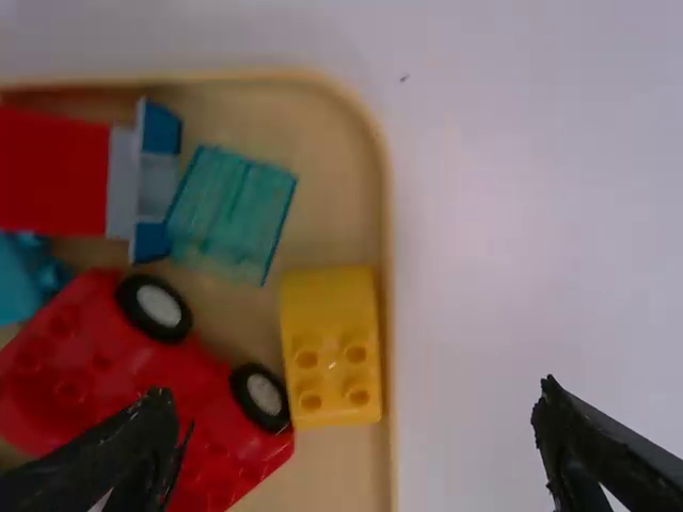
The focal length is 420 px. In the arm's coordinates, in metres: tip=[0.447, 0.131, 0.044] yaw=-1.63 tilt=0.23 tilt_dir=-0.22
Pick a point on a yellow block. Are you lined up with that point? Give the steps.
Yellow block: pixel (332, 346)
Spot straight below the gripper: (347, 331)
Gap right in the image ≈ -0.005 m
Gap up in the image ≈ -0.005 m
Image right, in the arm's axes = (cos(yaw), sin(yaw)) = (cos(-1.63), sin(-1.63)) = (-0.059, -0.998)
Image up, in the arm's axes = (-sin(yaw), cos(yaw)) = (0.998, -0.059)
Move = gap right × image right + gap up × image up = -0.005 × (-0.059, -0.998) + (-0.005) × (0.998, -0.059) = (-0.005, 0.005) m
Goal = tip + move = (0.447, 0.131) + (-0.005, 0.005) = (0.442, 0.136) m
Distance to move = √((-0.005)² + 0.005²) = 0.007 m
Lined up (within 0.02 m)? 0.007 < 0.02, so yes
